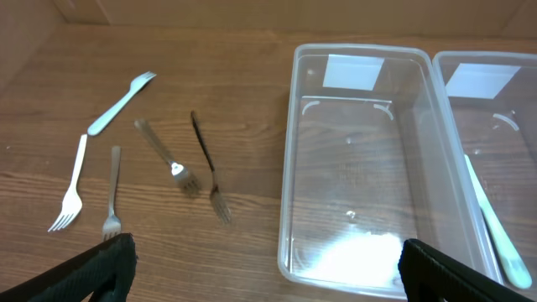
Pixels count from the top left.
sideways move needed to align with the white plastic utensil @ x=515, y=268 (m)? right: 0.287 m
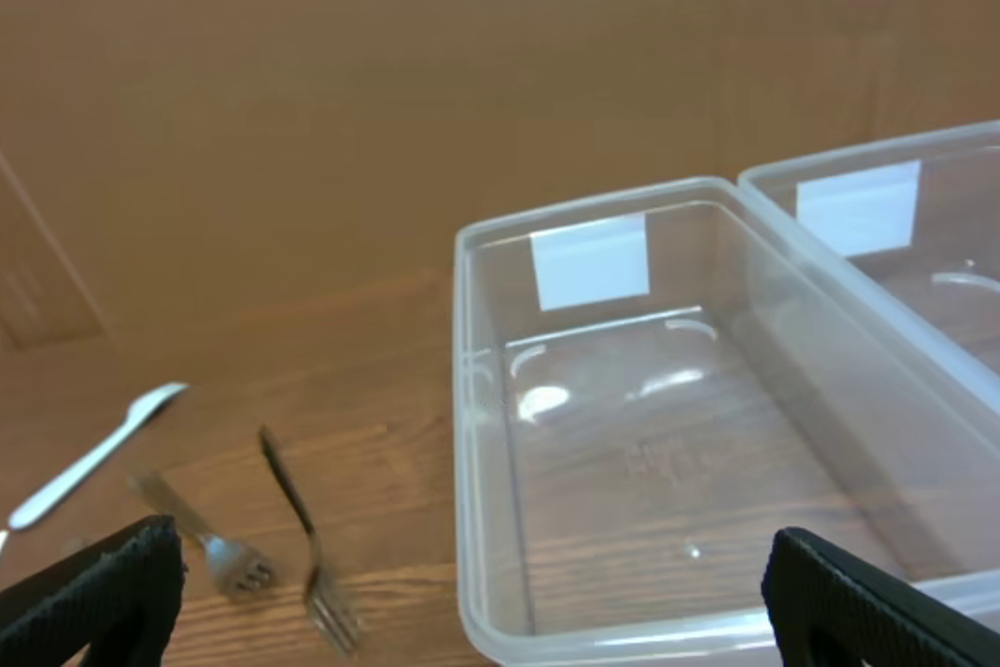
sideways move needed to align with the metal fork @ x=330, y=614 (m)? left: 0.072 m
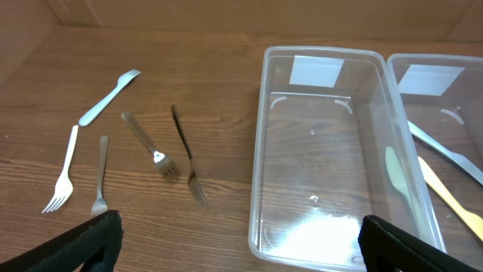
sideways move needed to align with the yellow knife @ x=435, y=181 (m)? right: 0.288 m
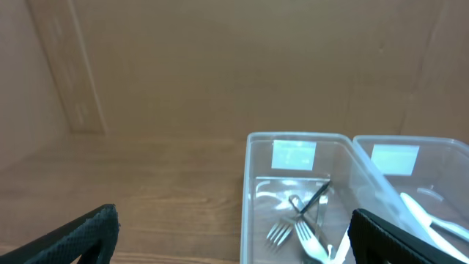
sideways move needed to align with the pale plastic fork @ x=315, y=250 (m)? right: 0.107 m
